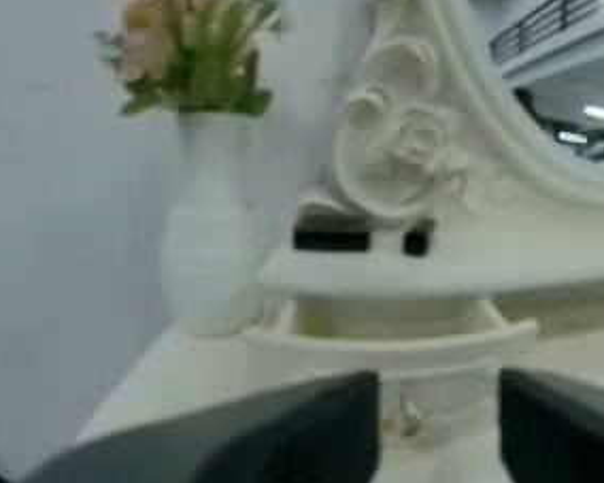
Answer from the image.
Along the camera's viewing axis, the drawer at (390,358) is 6.2 inches out.
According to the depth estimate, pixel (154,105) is 10.3 inches from the camera.
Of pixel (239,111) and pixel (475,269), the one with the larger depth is pixel (239,111).
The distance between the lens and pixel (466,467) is 5.8 inches.
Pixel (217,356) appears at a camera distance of 11.4 inches.
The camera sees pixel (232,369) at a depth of 10.7 inches.
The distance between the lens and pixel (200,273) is 11.8 inches.
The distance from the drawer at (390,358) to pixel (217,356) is 7.1 inches.
